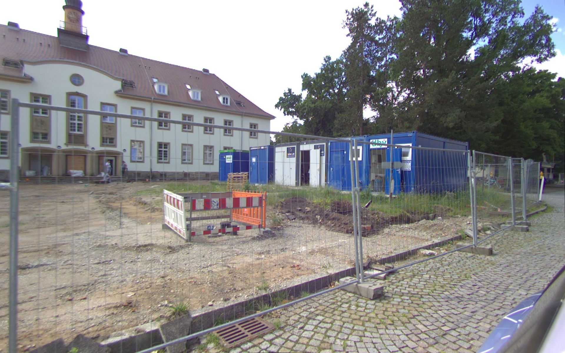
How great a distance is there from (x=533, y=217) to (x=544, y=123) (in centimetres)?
3949

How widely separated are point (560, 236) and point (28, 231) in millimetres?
14302

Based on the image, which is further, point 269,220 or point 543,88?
point 543,88

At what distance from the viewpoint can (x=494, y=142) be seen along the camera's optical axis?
3855 centimetres

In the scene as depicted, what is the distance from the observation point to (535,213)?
447 inches

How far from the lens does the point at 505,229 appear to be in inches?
319

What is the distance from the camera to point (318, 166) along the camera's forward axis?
16.3 m

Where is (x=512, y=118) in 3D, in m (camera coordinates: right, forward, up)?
(31.64, 39.53, 7.06)

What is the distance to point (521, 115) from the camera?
126ft

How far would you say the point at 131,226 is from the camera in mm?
8943

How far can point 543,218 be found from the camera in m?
10.3

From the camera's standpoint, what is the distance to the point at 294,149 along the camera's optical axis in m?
18.3

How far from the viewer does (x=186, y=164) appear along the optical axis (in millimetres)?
37759

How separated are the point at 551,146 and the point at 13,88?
6556 cm

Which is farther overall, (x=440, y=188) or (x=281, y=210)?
(x=440, y=188)

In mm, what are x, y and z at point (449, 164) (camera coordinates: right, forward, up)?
(8368, 14336, 407)

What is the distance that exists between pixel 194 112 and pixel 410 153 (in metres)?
31.5

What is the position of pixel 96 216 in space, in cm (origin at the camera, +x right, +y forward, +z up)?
(-697, 1119, -159)

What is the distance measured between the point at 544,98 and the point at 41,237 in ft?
183

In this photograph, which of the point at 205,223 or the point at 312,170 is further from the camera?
the point at 312,170

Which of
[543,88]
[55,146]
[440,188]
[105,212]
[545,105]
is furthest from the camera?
[543,88]

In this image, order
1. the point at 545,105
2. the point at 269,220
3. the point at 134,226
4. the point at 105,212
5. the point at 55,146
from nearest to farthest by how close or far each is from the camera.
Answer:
the point at 134,226
the point at 269,220
the point at 105,212
the point at 55,146
the point at 545,105

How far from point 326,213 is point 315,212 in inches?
18.0
